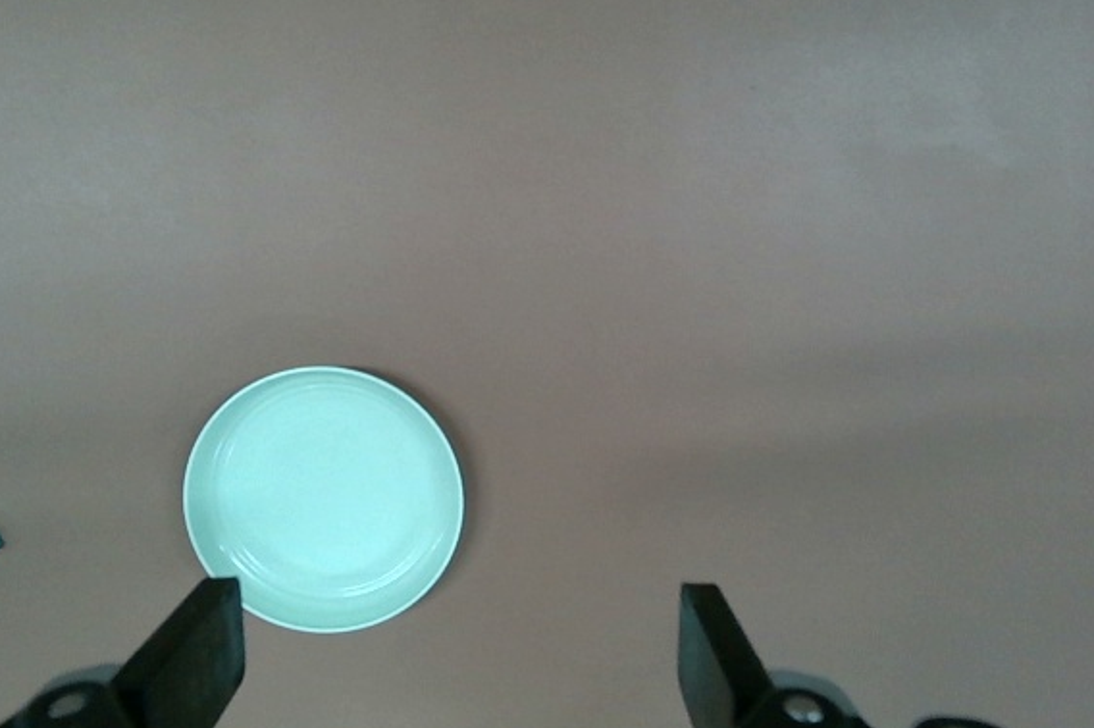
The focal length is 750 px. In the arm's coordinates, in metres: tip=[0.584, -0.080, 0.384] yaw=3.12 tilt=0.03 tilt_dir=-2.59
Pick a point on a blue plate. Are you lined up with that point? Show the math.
Blue plate: pixel (322, 488)
Going straight down, the gripper lands at: (482, 358)
Error right in the image: about -0.120 m
Error up in the image: about -0.095 m
Image right, in the arm's axes = (cos(yaw), sin(yaw)) = (cos(3.12), sin(3.12)) = (-1.000, 0.022)
Image up, in the arm's axes = (-sin(yaw), cos(yaw)) = (-0.022, -1.000)
Move = error right * image right + error up * image up = -0.120 * (-1.000, 0.022) + (-0.095) * (-0.022, -1.000) = (0.122, 0.092) m
New position = tip + move = (0.584, -0.080) + (0.122, 0.092) = (0.706, 0.012) m
Distance to move = sqrt(0.122^2 + 0.092^2) = 0.153 m
Lined up (within 0.02 m)? 0.153 >= 0.02, so no
